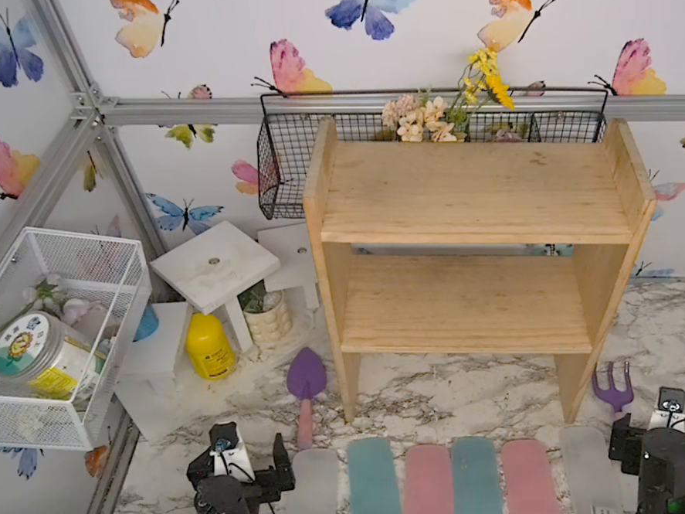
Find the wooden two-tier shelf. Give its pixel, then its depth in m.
(368, 203), 0.730 m
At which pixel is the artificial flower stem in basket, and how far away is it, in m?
(68, 309), 0.766 m
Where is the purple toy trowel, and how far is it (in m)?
(306, 372), 1.094 m
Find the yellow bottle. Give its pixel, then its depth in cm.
(209, 348), 99.4 cm
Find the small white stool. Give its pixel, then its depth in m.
(212, 270), 0.942 m
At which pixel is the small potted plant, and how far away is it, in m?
(266, 313), 1.065 m
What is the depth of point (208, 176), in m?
1.071
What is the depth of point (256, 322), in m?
1.068
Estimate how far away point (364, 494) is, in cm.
92.5
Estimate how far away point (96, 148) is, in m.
0.987
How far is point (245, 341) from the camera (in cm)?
109.7
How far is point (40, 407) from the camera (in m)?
0.668
